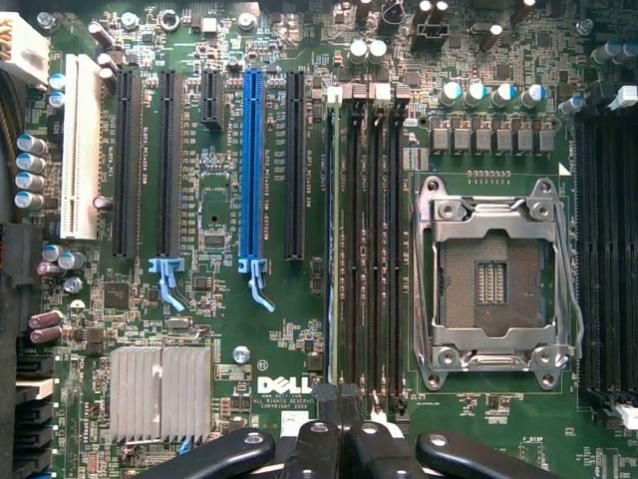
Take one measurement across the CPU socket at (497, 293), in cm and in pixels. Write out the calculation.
Actual size ≈ 8.4 cm
Endpoints: (497, 197), (497, 371)
Size in the image = 371 − 197 = 174 px
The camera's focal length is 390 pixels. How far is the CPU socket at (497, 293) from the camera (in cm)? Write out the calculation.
Distance from the camera = focal length × actual size / size in the image = 390 × 8.4 / 174 = 18.8 cm
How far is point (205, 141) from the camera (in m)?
0.195
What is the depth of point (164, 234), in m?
0.188
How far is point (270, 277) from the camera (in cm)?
19.2
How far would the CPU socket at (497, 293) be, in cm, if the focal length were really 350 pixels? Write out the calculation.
Distance from the camera = focal length × actual size / size in the image = 350 × 8.4 / 174 = 16.9 cm
